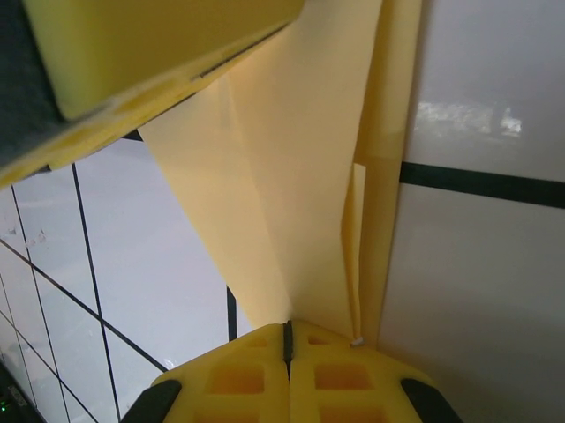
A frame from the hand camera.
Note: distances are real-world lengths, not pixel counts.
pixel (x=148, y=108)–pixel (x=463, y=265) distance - 6.3 cm.
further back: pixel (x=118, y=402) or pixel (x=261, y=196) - Pixel (x=118, y=402).
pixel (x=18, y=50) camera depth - 3.1 cm.
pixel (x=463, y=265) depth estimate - 6.3 cm.
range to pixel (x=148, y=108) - 6.2 cm.
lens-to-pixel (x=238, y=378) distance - 7.1 cm.
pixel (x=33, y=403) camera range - 36.5 cm.
